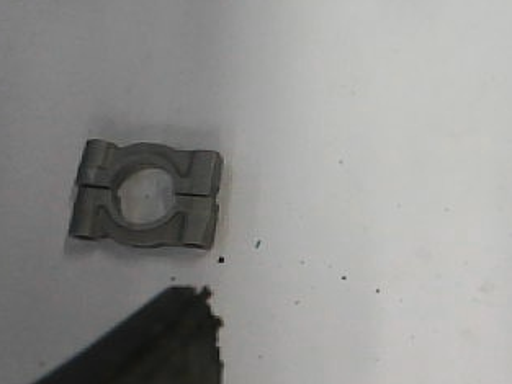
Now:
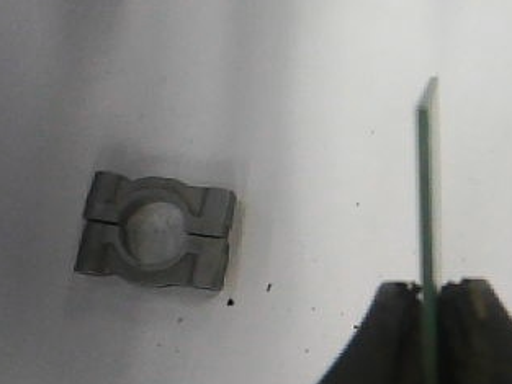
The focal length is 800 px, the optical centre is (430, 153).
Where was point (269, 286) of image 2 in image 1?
[258, 243]
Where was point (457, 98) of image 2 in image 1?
[434, 58]
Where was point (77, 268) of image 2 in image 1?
[72, 231]
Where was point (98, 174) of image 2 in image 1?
[89, 142]
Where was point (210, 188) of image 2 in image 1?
[196, 151]
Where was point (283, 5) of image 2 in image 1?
out of view
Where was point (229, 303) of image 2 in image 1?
[220, 260]
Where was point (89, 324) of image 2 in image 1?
[84, 286]
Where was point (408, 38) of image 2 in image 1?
[384, 4]
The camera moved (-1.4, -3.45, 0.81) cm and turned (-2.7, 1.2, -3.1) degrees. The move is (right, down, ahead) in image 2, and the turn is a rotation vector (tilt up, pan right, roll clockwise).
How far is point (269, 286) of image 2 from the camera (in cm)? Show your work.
Same point in image 1: (258, 243)
Lens distortion: small
Corrected for the turn = (258, 243) rotated by (2.7, -1.2, 3.1) degrees = (237, 195)
Disparity in y = 195 − 286 = -91 px
Pixels from centre = 195 − 153 = 42 px
Depth = (focal length × move down − pixels from centre × move ahead) / disparity = (800 × (-3.45) − 42 × 0.81) / (-91) = (-2760 − 34.02) / (-91) = -2794.02 / (-91) = 30.7 cm
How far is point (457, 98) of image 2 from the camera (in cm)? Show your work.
Same point in image 1: (434, 58)
Lens distortion: small
Corrected for the turn = (434, 58) rotated by (2.7, -1.2, 3.1) degrees = (423, 19)
Disparity in y = 19 − 98 = -79 px
Pixels from centre = 19 − 153 = -134 px
Depth = (focal length × move down − pixels from centre × move ahead) / disparity = (800 × (-3.45) − (-134) × 0.81) / (-79) = (-2760 − (-108.54)) / (-79) = -2651.46 / (-79) = 33.6 cm
